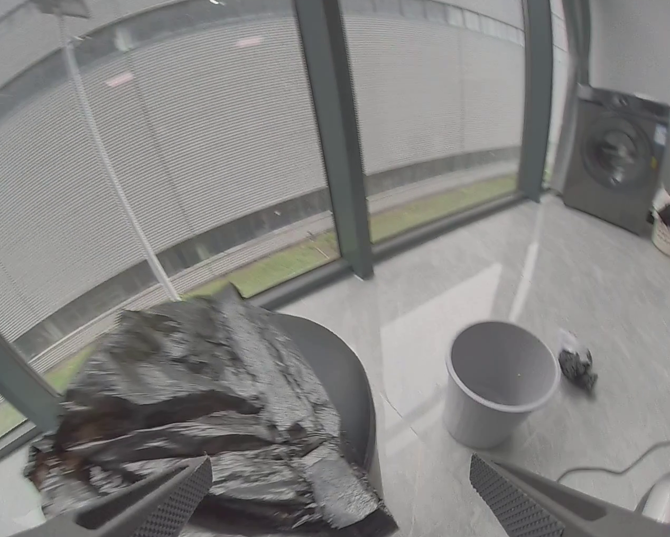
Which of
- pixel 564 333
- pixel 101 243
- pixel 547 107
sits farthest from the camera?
pixel 547 107

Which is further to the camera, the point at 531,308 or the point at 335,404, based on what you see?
the point at 531,308

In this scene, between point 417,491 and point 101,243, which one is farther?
point 101,243

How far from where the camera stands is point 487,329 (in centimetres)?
54.0

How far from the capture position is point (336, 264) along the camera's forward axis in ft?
4.00

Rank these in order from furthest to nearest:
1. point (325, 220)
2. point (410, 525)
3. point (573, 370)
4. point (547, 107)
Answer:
point (547, 107), point (325, 220), point (573, 370), point (410, 525)

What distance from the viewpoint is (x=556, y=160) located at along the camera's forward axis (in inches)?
64.27

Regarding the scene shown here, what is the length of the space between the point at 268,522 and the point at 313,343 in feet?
0.57

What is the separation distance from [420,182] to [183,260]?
109.5 centimetres

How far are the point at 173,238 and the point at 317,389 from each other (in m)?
0.88

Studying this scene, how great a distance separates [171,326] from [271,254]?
871 millimetres

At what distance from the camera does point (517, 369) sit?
1.695ft

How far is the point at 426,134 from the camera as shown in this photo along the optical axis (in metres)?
1.19

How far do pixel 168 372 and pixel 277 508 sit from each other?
5.51 inches

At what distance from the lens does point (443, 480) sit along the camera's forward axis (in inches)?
18.04

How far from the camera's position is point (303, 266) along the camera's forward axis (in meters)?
1.20

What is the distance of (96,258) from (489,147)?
1924 millimetres

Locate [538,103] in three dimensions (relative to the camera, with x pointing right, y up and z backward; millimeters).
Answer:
(1247, 1098, -1378)

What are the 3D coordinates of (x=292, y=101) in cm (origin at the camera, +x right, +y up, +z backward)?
(-14.3, 58.4, -89.6)

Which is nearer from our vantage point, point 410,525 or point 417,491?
point 410,525

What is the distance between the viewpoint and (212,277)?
1.00m

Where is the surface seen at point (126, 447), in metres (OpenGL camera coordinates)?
(-0.156, -0.122, -0.141)

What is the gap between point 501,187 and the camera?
65.37 inches
